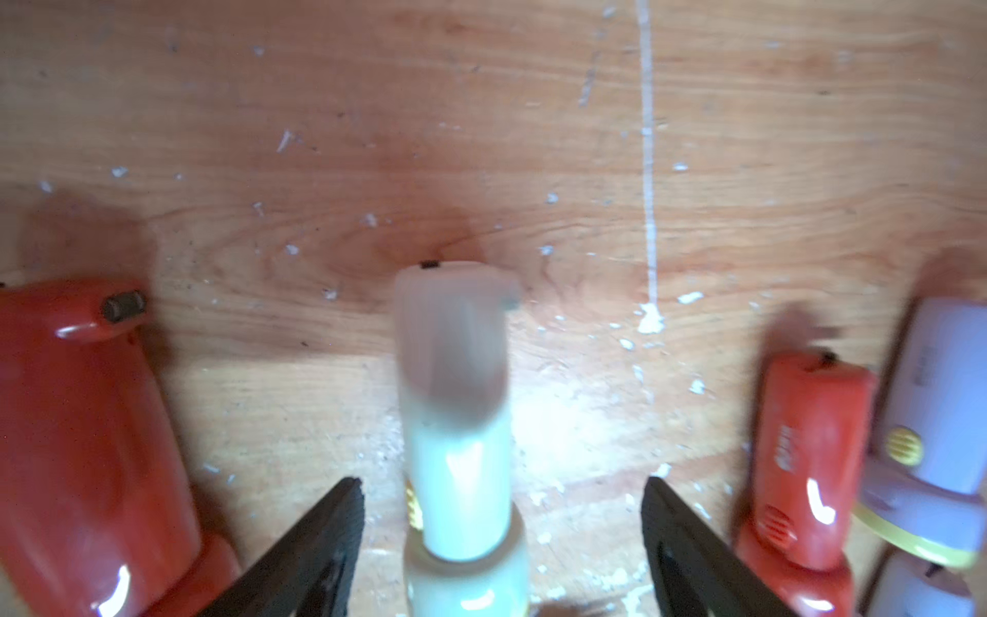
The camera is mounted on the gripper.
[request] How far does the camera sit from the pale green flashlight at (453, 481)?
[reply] 0.105 metres
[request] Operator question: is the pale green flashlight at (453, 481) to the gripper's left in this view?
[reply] Yep
